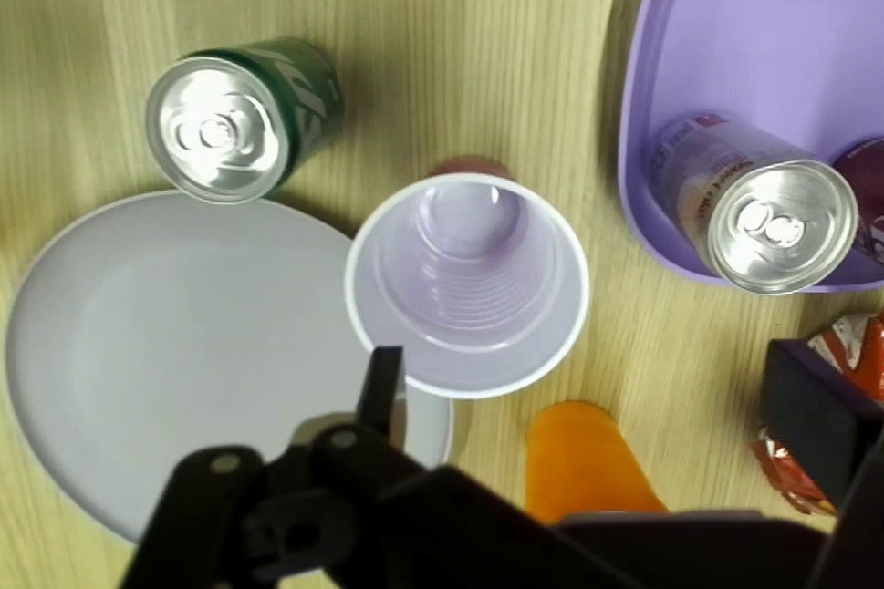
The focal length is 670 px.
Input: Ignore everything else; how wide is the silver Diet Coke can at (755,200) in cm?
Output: 5.7 centimetres
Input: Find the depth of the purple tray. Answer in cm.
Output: 32.7 centimetres
